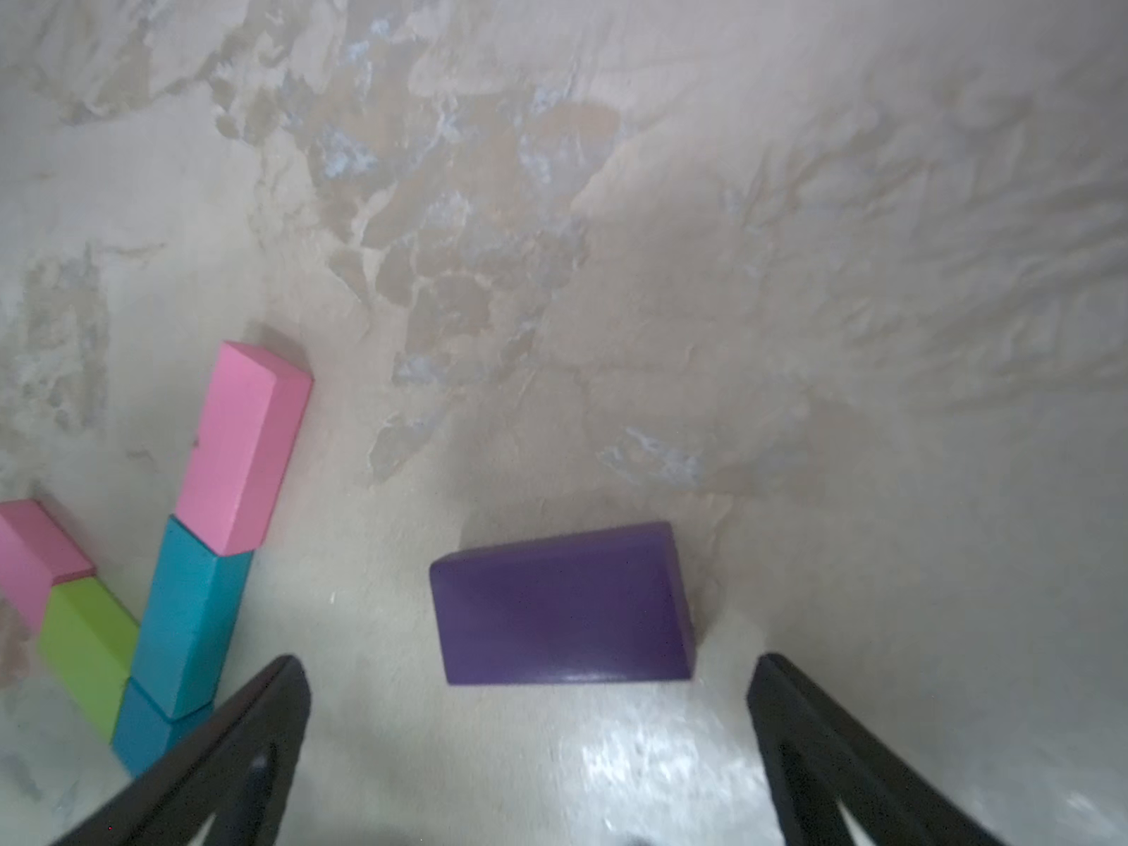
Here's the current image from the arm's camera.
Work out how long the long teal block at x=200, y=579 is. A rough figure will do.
6 cm
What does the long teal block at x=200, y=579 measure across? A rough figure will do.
3 cm
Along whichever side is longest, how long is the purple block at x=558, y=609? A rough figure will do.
6 cm
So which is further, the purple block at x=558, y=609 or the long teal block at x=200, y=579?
the long teal block
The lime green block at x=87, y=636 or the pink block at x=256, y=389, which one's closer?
the pink block
